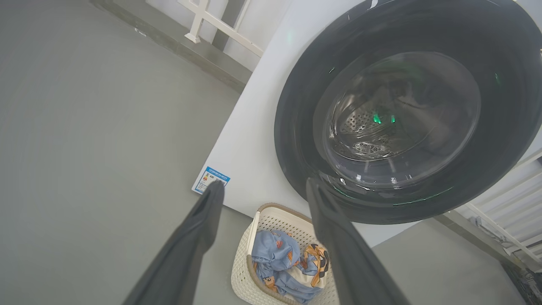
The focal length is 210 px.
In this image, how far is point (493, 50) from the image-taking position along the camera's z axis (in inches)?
11.25

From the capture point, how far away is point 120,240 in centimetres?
42.3

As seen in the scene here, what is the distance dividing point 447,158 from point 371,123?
0.171 meters

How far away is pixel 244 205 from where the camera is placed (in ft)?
1.919

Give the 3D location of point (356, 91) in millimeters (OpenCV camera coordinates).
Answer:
(163, -103, 392)

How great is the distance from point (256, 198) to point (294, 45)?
0.385m

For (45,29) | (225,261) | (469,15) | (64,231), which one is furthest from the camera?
(45,29)

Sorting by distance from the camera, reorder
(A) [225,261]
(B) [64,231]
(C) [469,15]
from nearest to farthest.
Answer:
(C) [469,15]
(B) [64,231]
(A) [225,261]

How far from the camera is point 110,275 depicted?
37.7 cm

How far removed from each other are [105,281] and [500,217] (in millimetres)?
2033

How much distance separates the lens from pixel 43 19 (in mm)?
722

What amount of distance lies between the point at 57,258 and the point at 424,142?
742 mm

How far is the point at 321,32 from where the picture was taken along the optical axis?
317mm

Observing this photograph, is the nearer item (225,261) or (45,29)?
(225,261)

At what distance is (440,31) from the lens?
29.0 centimetres

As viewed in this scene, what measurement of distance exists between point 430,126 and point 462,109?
0.060 m

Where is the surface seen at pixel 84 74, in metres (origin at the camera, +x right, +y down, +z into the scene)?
(-0.607, -0.237, 0.663)

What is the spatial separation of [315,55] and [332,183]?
27.2cm

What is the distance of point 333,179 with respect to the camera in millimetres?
463

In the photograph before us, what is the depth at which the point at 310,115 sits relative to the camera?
1.272ft

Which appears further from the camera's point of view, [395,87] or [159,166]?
[159,166]

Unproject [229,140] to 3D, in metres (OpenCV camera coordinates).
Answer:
(-0.088, -0.013, 0.459)

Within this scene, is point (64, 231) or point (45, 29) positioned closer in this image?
point (64, 231)
